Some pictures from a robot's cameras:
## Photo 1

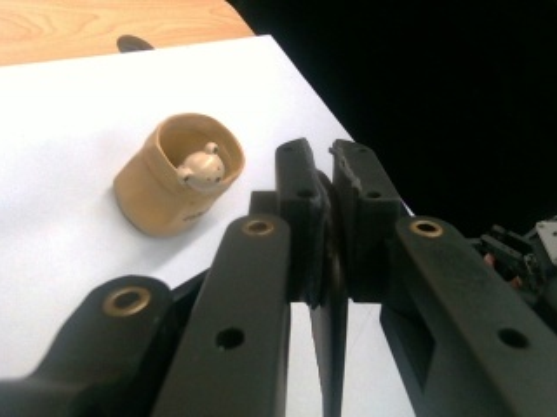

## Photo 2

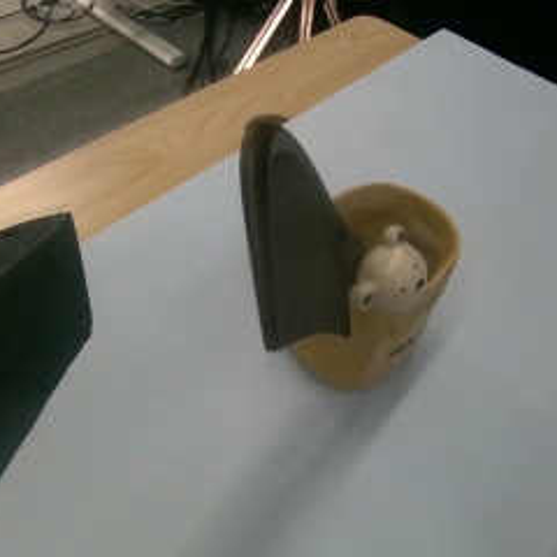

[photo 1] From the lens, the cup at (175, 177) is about 26 cm away.
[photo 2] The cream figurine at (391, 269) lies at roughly 19 cm from the camera.
